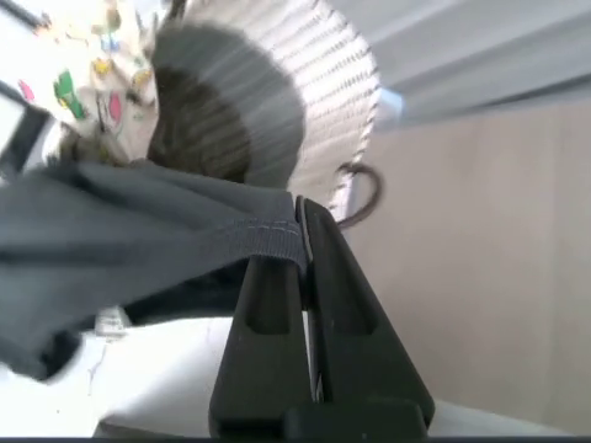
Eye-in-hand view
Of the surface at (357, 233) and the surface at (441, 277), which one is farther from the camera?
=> the surface at (357, 233)
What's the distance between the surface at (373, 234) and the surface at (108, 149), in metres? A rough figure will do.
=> 0.89 m
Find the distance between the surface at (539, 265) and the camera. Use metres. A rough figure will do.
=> 0.90 m
